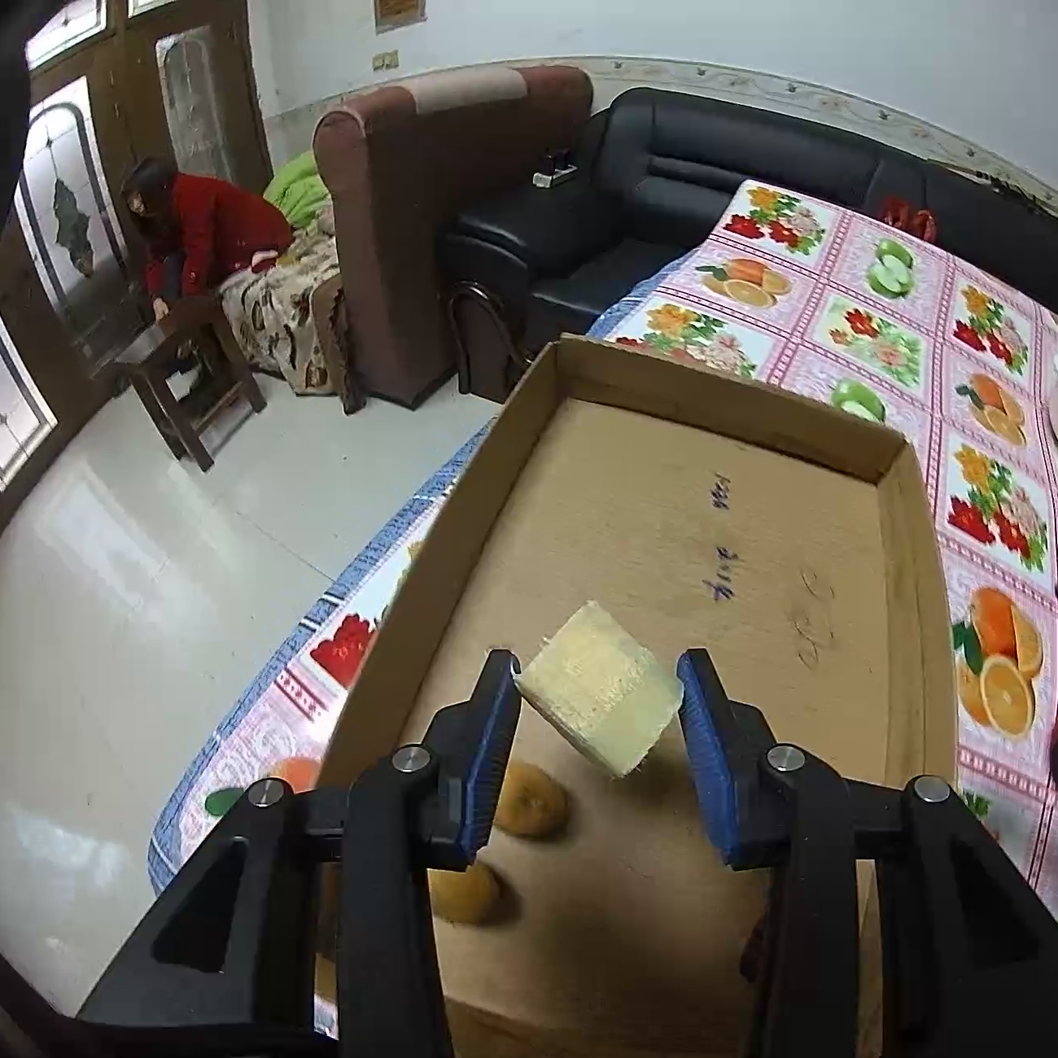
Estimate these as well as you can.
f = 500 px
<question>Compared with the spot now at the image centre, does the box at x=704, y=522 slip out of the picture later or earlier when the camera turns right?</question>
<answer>Later.</answer>
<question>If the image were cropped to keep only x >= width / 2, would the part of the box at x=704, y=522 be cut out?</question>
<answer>No.</answer>
